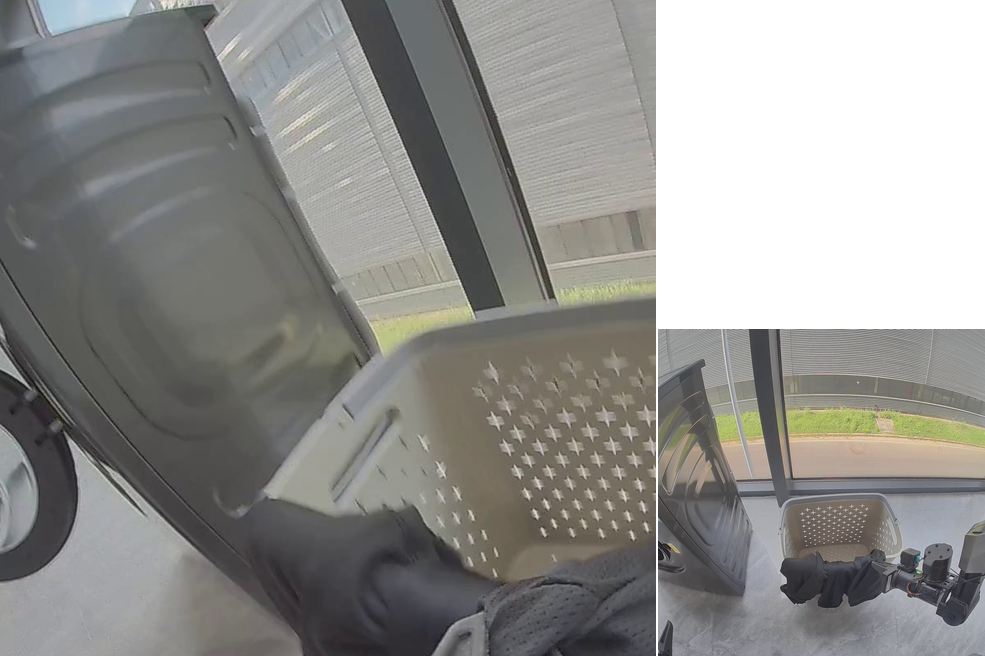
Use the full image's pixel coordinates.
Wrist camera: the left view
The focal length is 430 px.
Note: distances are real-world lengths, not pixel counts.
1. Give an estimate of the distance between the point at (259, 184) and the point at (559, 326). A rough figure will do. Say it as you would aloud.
forty-six centimetres
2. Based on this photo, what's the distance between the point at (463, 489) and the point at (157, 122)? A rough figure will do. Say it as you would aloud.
fifty-eight centimetres
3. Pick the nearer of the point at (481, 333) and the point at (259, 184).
the point at (481, 333)
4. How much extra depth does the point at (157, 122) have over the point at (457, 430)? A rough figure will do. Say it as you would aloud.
nine centimetres
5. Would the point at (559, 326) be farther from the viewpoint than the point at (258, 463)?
no
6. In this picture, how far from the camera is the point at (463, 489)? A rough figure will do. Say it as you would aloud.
forty-five centimetres
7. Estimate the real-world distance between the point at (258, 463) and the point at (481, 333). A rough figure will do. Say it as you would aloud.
thirty-five centimetres
